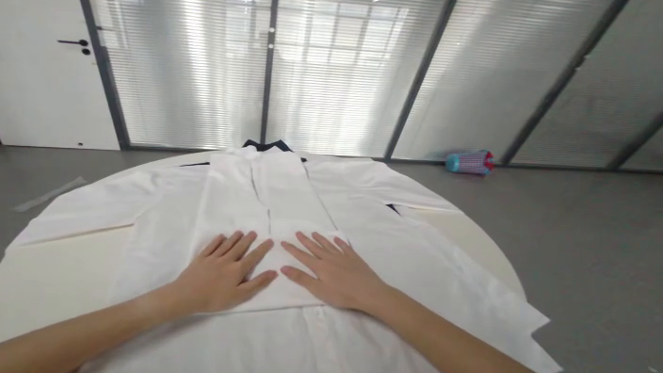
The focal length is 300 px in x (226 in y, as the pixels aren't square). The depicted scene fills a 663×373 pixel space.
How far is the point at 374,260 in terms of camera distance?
0.481 meters

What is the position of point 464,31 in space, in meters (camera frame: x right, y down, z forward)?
(1.330, -2.106, 3.224)

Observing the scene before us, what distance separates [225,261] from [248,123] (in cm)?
515.7

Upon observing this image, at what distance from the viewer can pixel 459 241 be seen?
577 mm

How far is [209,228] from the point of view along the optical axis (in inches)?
18.62

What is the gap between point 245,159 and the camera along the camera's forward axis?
69.5cm

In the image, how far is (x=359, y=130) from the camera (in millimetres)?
6610

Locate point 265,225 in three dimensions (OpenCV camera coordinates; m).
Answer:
(-0.113, 0.087, 0.496)

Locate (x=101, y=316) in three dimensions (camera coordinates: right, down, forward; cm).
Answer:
(-23.3, 17.6, 27.8)

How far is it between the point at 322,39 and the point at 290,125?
3.397m

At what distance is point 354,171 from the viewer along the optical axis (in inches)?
29.74

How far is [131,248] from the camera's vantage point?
1.373 feet

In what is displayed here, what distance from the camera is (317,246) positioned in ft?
1.544

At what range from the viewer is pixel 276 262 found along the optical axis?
41.6 centimetres
